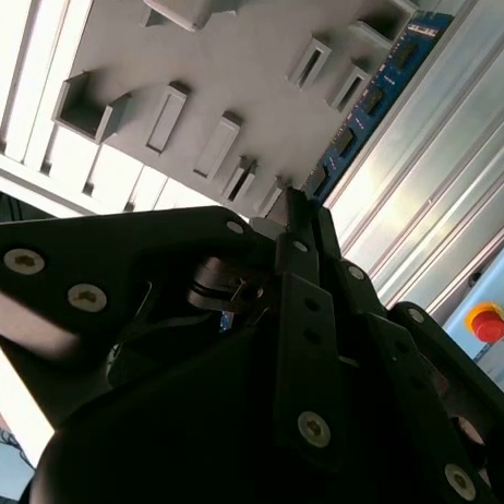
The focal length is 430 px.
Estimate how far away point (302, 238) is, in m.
0.131
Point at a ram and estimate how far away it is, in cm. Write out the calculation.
Pixel: (382, 91)
Edges: (309, 193), (436, 13)
Size in the image = √((436 - 309)² + (193 - 13)²) = 220 px
Physical size ≈ 7.4 cm
Depth = focal length × physical size / size in the image = 430 × 7.4 / 220 = 14.5 cm
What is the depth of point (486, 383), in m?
0.108
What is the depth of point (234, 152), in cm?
36.5
